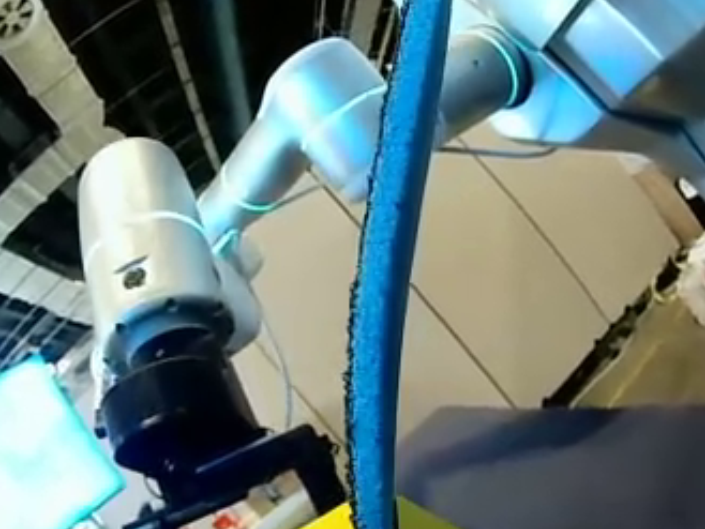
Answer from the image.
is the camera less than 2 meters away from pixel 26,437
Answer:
yep
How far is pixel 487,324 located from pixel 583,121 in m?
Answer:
approx. 1.95 meters
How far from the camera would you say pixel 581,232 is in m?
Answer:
approx. 2.49 meters
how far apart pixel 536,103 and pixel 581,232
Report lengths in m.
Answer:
approx. 2.22 meters
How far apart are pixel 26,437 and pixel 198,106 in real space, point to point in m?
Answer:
approx. 5.62 meters
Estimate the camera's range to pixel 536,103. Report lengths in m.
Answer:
approx. 0.57 meters
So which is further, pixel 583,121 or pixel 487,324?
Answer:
pixel 487,324
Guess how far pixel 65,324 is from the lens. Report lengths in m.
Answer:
approx. 6.73 meters
